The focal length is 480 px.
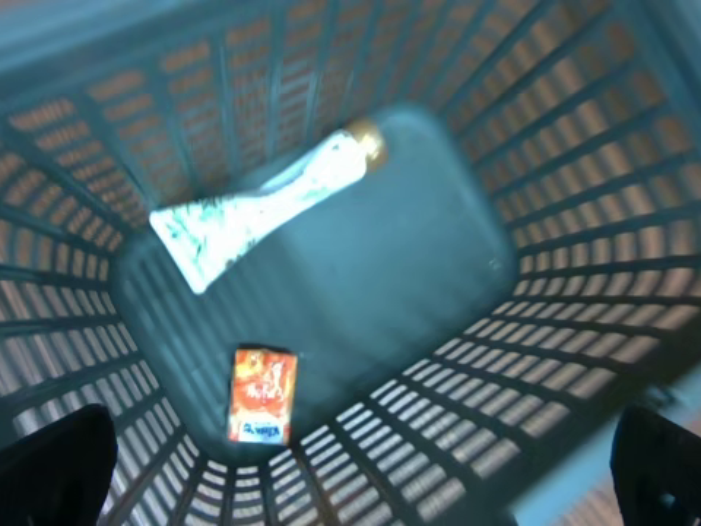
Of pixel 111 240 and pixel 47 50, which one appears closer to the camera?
pixel 47 50

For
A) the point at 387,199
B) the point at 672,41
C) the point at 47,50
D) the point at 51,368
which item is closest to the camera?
the point at 47,50

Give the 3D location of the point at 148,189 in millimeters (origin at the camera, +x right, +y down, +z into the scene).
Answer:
(-150, -55, 352)

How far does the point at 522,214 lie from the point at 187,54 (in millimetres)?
328

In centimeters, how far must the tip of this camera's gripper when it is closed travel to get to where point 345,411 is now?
33.8

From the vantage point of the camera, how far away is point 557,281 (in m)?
0.419

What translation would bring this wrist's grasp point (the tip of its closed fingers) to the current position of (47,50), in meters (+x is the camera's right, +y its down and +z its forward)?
(-0.126, -0.122, 0.101)

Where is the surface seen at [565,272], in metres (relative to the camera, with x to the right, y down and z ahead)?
(0.189, 0.008, 0.413)

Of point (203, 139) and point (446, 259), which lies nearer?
point (203, 139)

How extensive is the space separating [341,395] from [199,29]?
12.48 inches

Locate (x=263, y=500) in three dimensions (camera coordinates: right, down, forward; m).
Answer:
(-0.062, 0.170, 0.338)

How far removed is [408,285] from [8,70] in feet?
1.143

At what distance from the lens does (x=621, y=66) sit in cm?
30.4

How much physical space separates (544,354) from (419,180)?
0.223 m

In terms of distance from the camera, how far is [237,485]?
14.16 inches

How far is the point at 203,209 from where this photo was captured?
0.393 meters

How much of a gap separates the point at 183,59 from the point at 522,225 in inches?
13.28

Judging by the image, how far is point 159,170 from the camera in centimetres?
33.4

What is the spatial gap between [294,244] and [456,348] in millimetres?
176

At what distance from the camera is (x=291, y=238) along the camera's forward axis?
445mm

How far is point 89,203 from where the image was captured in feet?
1.046

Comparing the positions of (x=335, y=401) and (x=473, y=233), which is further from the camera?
(x=473, y=233)

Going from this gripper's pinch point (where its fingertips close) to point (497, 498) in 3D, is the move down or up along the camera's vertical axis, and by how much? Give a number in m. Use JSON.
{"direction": "down", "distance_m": 0.073}

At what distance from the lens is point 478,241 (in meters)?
0.487

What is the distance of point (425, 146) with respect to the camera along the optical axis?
486mm

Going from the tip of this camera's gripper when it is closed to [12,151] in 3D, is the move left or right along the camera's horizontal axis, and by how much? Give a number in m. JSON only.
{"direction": "left", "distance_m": 0.163}

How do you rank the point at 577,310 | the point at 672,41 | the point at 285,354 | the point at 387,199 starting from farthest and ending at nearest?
1. the point at 387,199
2. the point at 285,354
3. the point at 577,310
4. the point at 672,41
